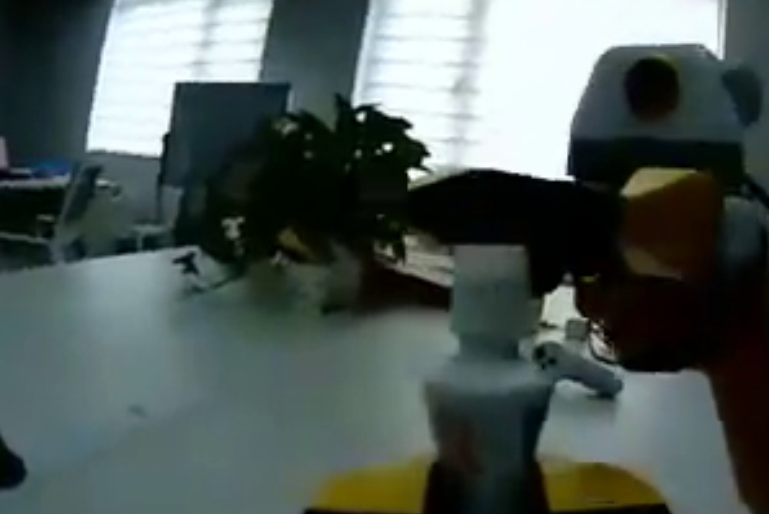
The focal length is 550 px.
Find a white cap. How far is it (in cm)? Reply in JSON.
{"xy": [496, 306], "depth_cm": 10.3}
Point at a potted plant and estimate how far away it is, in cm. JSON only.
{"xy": [308, 200], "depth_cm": 87.9}
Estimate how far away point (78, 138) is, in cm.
336.6
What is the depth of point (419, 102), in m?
2.645
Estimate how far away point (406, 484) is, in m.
0.095
